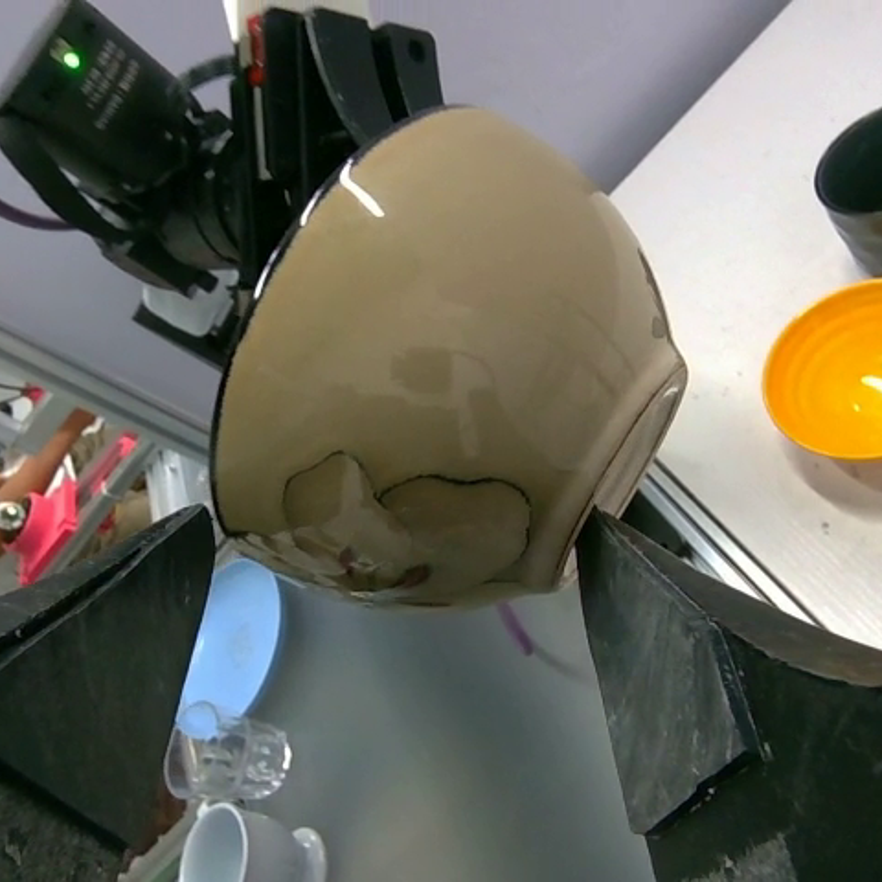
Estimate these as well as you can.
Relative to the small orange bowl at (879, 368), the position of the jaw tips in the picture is lower.
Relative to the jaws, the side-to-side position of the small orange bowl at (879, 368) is 305 mm right.
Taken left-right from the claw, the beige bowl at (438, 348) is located 9 mm right.
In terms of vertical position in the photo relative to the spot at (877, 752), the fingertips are further up.
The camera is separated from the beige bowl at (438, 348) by 110 mm.
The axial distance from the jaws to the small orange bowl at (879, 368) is 255 mm.
